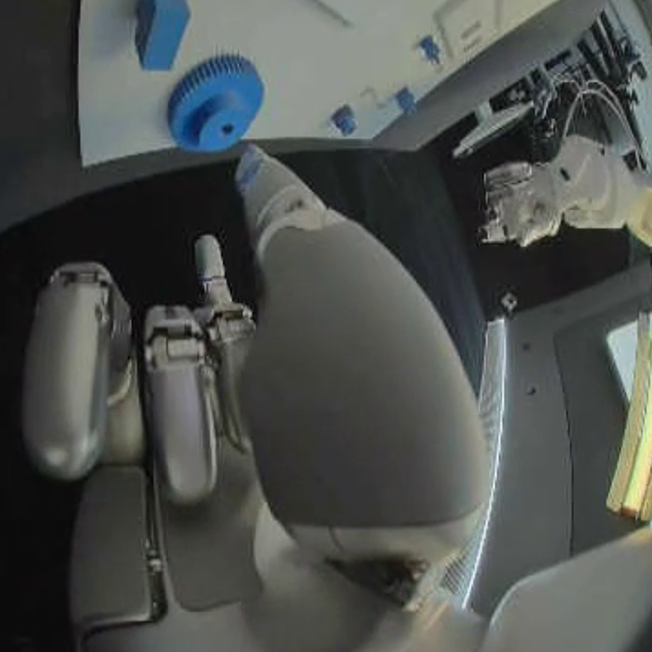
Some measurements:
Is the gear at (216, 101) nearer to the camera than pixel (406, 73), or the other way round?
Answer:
The gear at (216, 101) is closer.
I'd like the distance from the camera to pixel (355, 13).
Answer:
0.098 m.
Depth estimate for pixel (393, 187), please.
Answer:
About 1.324 m.
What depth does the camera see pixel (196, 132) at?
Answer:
Close to 0.108 m.
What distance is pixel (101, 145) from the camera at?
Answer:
I'd estimate 0.083 m.
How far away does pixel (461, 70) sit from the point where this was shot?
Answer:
Its depth is about 0.247 m.
